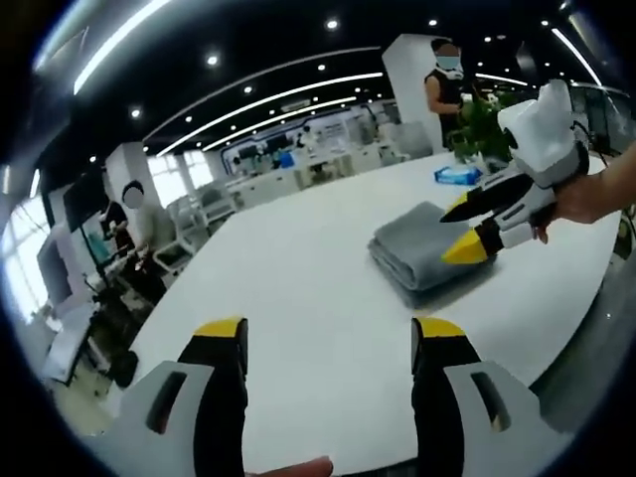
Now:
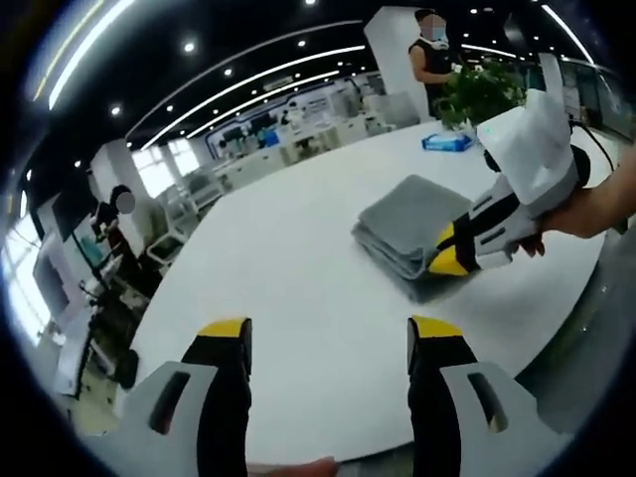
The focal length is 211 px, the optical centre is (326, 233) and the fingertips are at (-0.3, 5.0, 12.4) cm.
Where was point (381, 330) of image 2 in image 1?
[386, 344]
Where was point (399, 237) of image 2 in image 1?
[409, 252]
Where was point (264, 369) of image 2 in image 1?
[264, 376]
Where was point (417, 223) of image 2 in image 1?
[427, 241]
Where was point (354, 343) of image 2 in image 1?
[359, 356]
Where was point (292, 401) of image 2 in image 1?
[292, 409]
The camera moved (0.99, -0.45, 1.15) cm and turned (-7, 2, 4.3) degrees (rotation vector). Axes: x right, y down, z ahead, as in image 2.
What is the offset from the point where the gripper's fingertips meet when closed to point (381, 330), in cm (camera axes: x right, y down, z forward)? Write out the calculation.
Match in image 1: (386, 344)
Lens distortion: too large to triangulate
Depth by eye: about 21.2 cm
Right of the camera: about 6.1 cm
Down from the camera: about 10.8 cm
From the fingertips = (right, down, depth) - fingertips = (6.1, 10.8, 21.2) - (-0.3, 5.0, 12.4) = (6.4, 5.8, 8.8) cm
If I closed now, would that point be between the fingertips? no
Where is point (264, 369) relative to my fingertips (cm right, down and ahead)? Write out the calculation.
Match in image 1: (264, 376)
Lens distortion: too large to triangulate
Depth by eye: about 20.9 cm
Right of the camera: about -7.5 cm
Down from the camera: about 16.4 cm
From the fingertips = (right, down, depth) - fingertips = (-7.5, 16.4, 20.9) - (-0.3, 5.0, 12.4) = (-7.2, 11.4, 8.5) cm
If I closed now, would that point be between the fingertips? no
